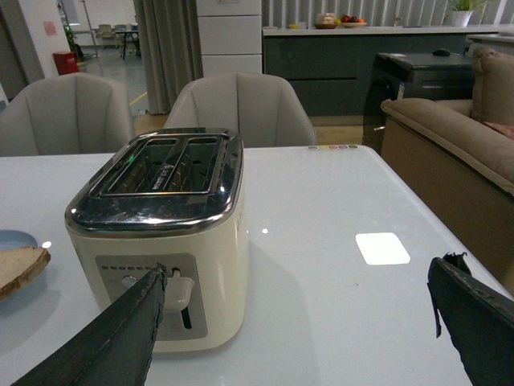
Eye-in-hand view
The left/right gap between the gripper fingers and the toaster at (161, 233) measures 8.5 centimetres left.
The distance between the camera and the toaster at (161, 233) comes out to 25.1 centimetres.
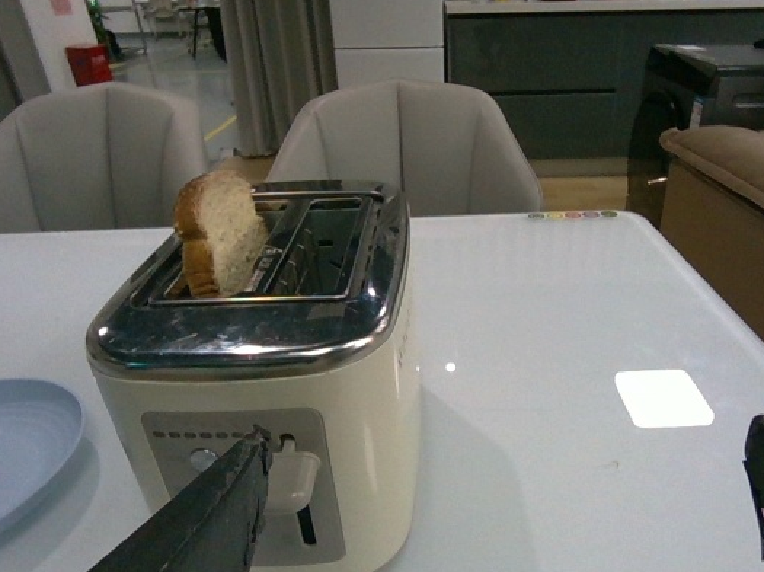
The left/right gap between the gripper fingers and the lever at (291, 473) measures 7.3 centimetres left.
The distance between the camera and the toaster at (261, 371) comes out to 25.1 centimetres.
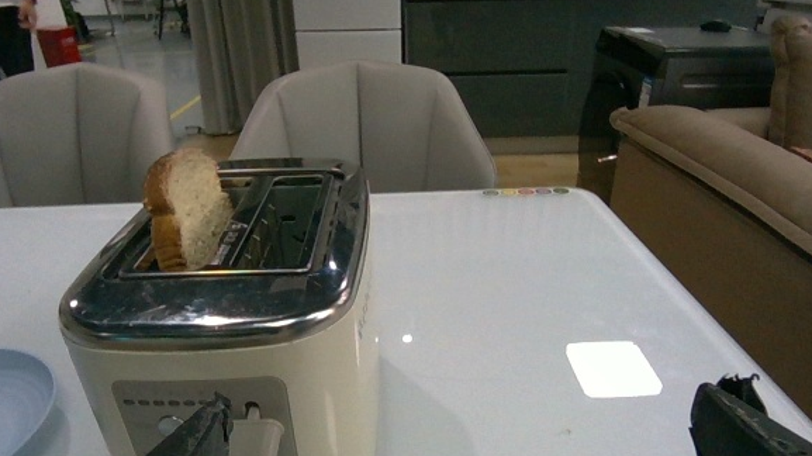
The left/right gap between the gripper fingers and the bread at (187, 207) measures 13.5 centimetres left.
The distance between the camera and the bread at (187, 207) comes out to 34.5 centimetres.
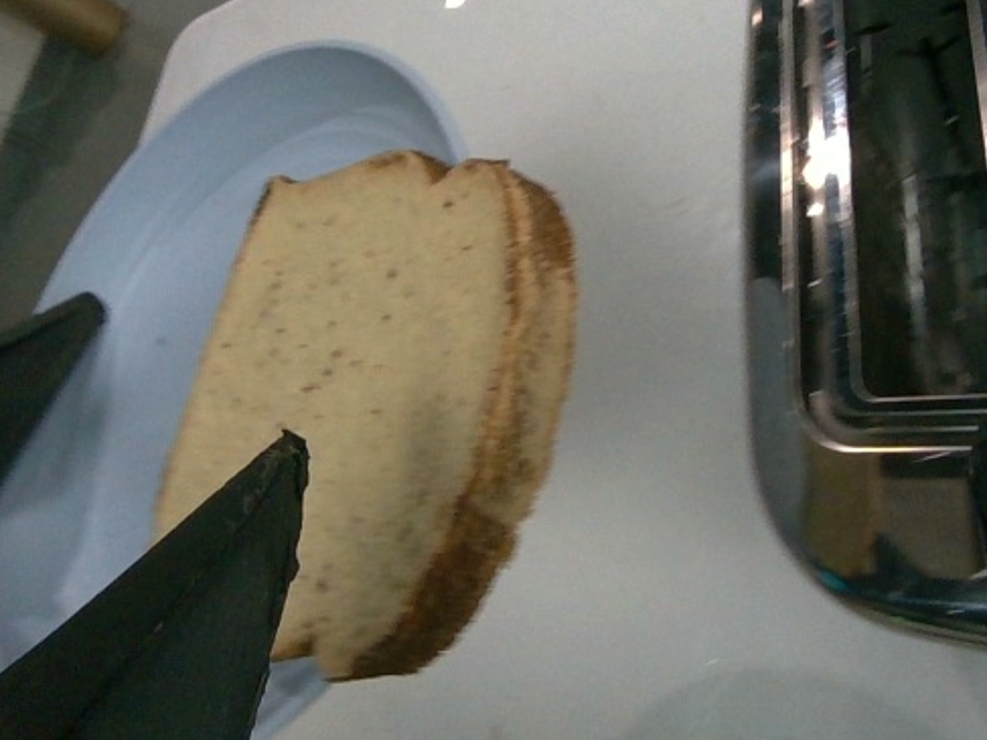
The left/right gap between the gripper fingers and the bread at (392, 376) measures 3.7 centimetres left.
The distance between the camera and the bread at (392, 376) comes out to 16.1 centimetres.
